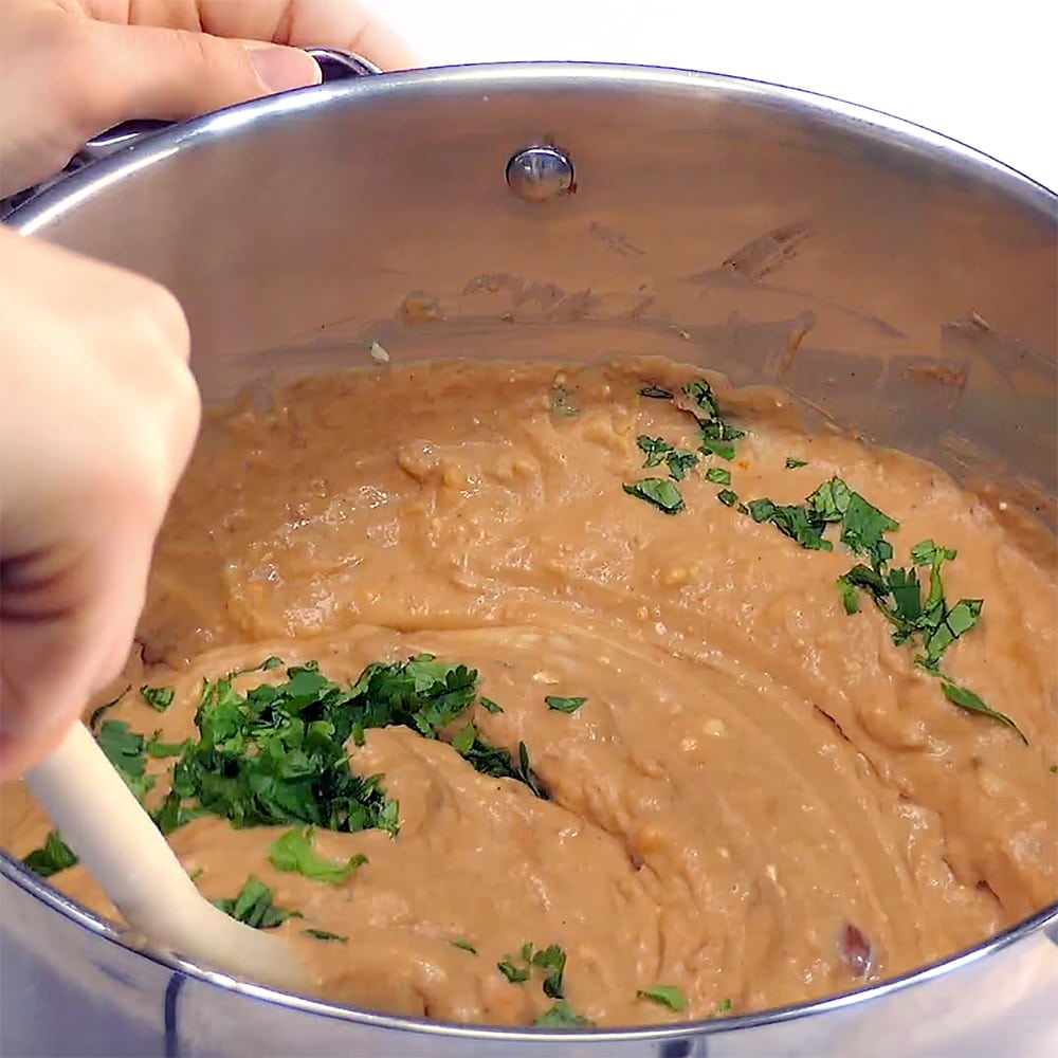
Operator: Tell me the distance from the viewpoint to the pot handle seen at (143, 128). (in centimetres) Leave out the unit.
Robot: 47.5
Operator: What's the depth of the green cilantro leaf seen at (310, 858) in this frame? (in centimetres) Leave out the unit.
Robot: 42.6
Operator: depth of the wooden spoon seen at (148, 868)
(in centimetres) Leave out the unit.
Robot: 35.7
